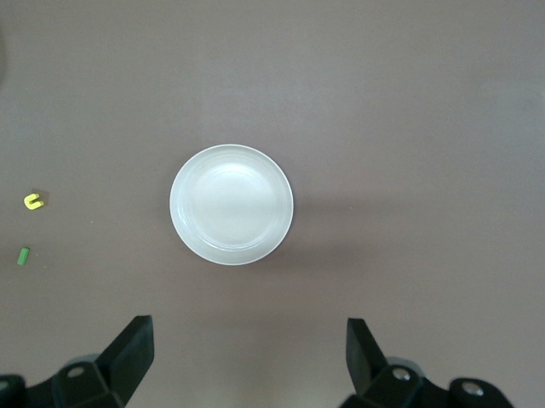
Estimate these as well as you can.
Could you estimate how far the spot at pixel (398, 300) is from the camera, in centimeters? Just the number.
57.5
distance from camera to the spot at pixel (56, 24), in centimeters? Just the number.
50.9
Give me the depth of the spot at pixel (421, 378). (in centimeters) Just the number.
10.3
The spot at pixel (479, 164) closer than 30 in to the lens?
yes
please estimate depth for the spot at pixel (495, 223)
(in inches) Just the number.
21.7
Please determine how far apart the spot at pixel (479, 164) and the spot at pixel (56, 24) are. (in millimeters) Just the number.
709
